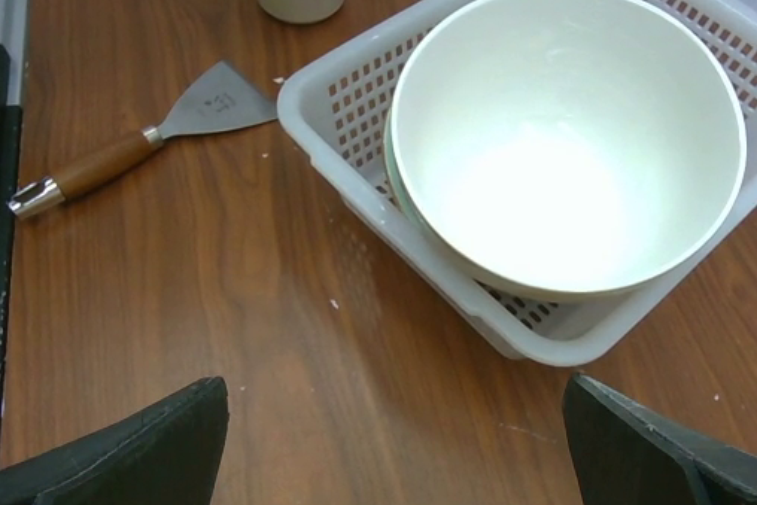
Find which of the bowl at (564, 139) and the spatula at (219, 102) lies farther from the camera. The spatula
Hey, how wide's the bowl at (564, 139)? 7.2 inches
